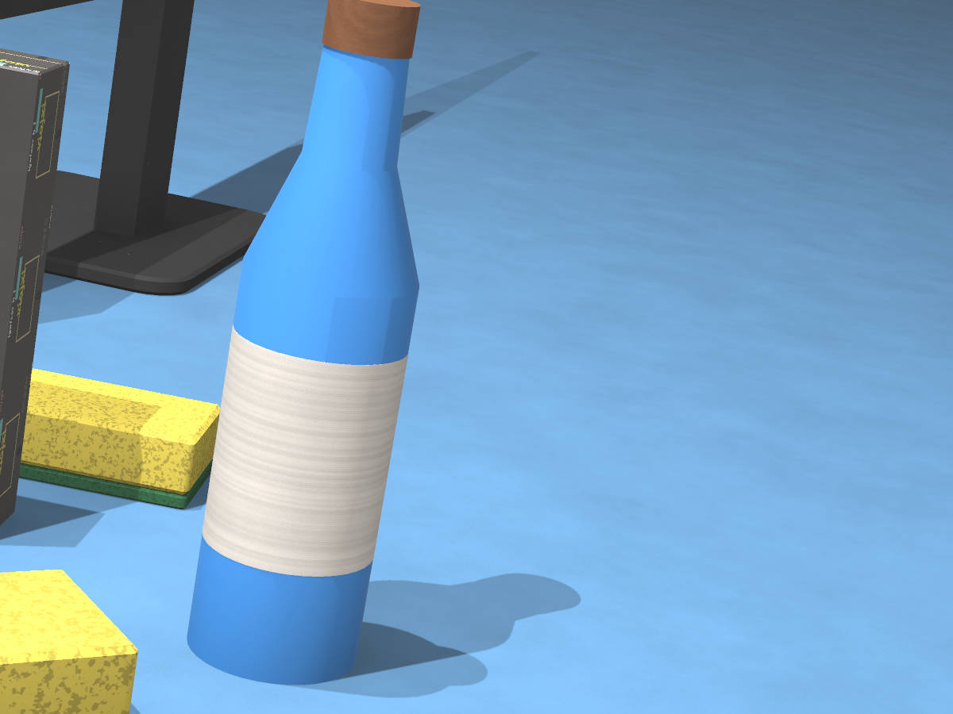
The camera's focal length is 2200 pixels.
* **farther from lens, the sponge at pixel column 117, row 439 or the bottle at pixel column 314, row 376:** The sponge
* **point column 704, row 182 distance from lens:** 186 cm
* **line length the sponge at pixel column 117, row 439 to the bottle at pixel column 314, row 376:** 19 cm
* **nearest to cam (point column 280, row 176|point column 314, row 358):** Point column 314, row 358
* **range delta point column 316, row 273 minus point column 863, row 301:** -80 cm
